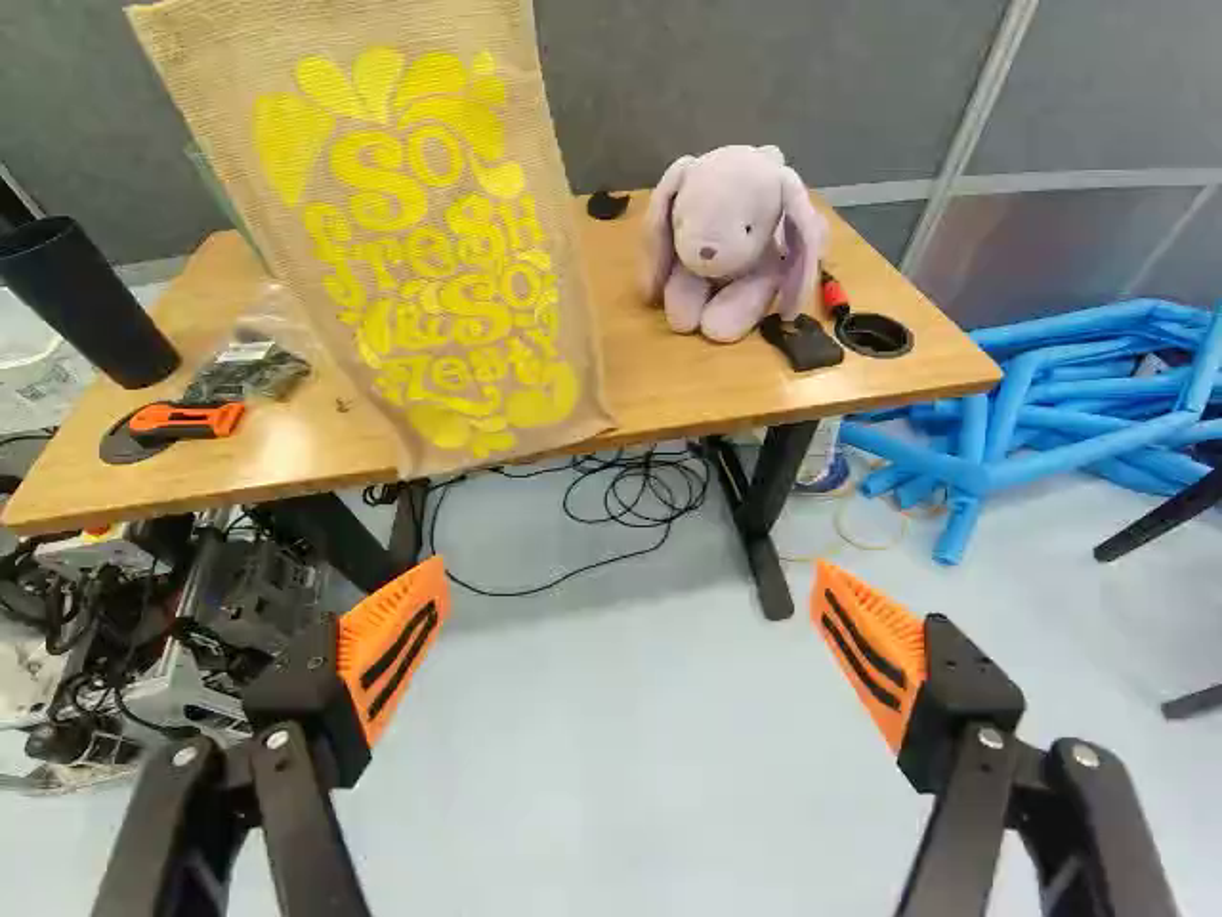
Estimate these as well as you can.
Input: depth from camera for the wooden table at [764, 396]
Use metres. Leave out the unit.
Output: 0.497
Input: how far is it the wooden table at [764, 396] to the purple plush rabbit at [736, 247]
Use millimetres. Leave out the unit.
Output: 157
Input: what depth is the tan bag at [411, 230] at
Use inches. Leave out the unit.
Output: 11.8
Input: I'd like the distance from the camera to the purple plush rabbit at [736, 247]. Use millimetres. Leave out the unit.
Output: 470
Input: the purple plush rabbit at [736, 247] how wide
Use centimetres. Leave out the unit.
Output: 18.8
